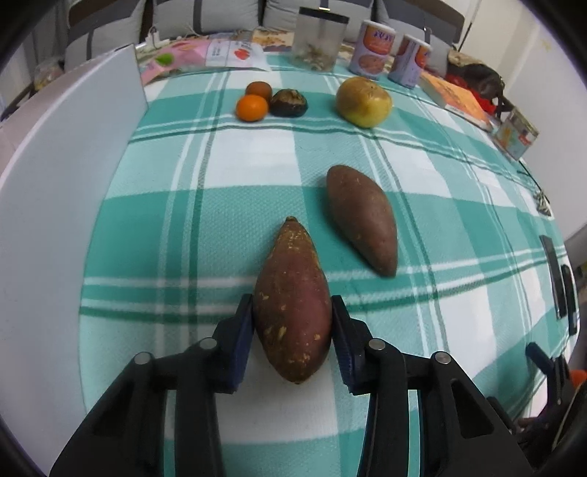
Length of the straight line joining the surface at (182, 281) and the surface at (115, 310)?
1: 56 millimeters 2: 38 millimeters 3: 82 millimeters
1
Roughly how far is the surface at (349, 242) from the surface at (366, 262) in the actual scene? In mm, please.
19 millimeters.
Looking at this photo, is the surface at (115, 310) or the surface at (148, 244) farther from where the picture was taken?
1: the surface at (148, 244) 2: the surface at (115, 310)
1
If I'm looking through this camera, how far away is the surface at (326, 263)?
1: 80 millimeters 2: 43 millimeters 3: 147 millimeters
3
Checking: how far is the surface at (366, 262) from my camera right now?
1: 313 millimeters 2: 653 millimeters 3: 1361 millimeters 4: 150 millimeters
4
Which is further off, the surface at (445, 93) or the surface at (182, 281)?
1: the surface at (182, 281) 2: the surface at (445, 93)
2
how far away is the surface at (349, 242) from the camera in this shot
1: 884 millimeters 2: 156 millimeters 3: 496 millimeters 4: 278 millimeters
2
